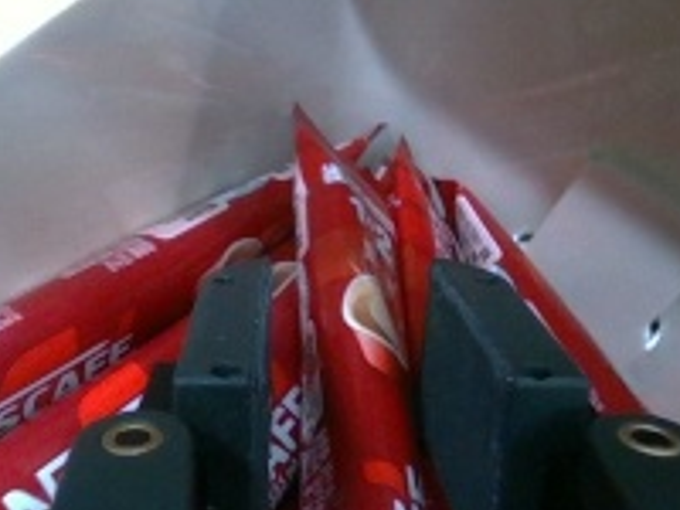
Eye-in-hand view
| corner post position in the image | not found |
